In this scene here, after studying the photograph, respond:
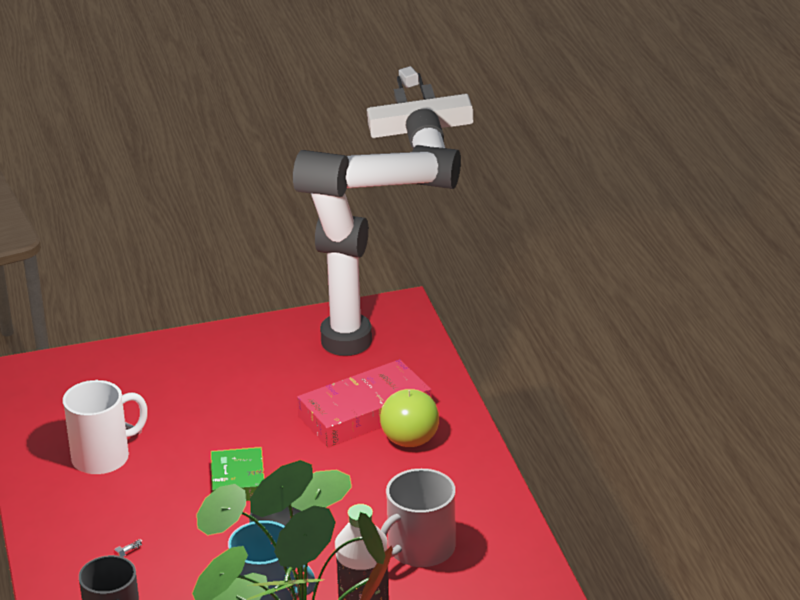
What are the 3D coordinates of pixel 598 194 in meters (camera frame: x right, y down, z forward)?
(0.510, -0.271, 5.206)

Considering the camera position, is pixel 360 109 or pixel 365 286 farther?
pixel 360 109

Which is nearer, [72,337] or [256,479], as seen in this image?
[256,479]

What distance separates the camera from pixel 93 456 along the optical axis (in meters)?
2.843

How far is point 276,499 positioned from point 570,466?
7.014ft

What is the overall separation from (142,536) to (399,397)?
1.353 ft

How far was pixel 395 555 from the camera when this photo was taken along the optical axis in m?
2.670

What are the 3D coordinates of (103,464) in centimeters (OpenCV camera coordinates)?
(-41.7, 23.2, 285.3)

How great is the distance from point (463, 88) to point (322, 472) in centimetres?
348.8

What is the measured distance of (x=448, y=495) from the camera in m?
2.699

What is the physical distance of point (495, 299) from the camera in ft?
15.778

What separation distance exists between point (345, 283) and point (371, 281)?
6.084 feet

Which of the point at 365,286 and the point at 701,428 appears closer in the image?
the point at 701,428

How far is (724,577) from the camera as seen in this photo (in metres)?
3.971

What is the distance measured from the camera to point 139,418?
2896 mm

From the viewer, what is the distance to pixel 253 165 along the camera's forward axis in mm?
5367

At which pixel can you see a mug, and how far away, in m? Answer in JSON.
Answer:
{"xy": [99, 426], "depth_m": 2.816}

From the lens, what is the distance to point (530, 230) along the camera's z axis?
5.066 m
